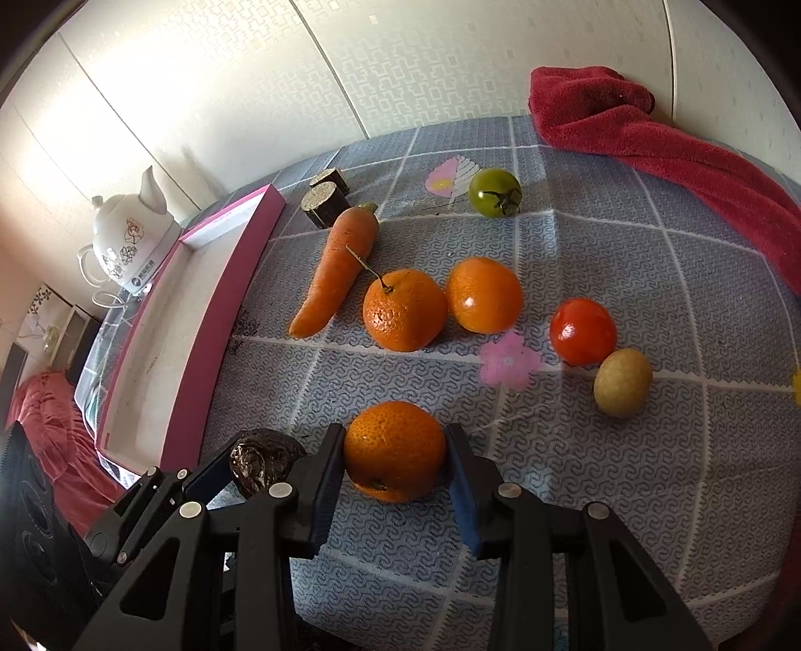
estimated 3D distance, the red tomato at (582, 331) to the green tomato at (493, 193): 10 centimetres
camera proximity the red tomato at (582, 331) vs the carrot: the red tomato
farthest of the green tomato at (493, 193) and the orange at (393, 450): the green tomato
width of the orange at (393, 450): 4 centimetres
